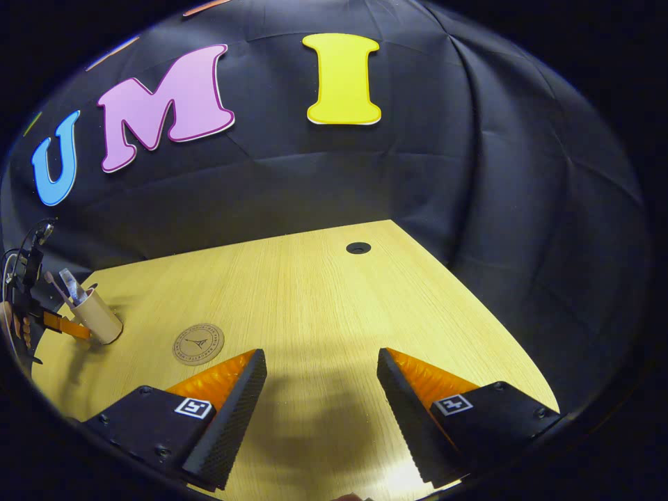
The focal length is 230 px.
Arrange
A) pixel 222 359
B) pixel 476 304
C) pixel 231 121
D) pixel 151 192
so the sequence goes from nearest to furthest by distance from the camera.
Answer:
1. pixel 222 359
2. pixel 476 304
3. pixel 231 121
4. pixel 151 192

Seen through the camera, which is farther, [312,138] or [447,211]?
[447,211]

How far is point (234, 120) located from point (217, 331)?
17.95 inches

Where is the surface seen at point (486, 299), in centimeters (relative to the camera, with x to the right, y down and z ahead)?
(43.5, 15.0, 51.2)

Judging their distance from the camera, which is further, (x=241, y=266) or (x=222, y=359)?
(x=241, y=266)

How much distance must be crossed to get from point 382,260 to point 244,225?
13.78 inches

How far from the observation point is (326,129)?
417 mm

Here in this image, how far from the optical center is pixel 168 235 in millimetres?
497

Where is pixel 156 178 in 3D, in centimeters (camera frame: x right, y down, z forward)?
(-41.3, -20.2, 38.2)

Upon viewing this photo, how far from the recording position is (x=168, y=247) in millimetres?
520

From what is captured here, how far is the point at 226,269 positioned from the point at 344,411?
0.393 meters

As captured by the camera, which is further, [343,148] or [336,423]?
[343,148]

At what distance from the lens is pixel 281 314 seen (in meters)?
0.310

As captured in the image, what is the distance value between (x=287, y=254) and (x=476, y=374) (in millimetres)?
429

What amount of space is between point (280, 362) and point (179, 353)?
15.5cm

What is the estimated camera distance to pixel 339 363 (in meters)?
0.224

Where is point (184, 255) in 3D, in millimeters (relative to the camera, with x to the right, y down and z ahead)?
(-420, 14, 533)

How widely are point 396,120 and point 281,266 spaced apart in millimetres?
453

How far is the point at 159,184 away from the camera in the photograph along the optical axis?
1.294ft

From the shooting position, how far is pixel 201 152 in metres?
0.382

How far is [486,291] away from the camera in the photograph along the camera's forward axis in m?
0.509

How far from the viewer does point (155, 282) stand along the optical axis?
0.412m

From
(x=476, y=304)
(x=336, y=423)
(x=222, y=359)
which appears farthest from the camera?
(x=476, y=304)
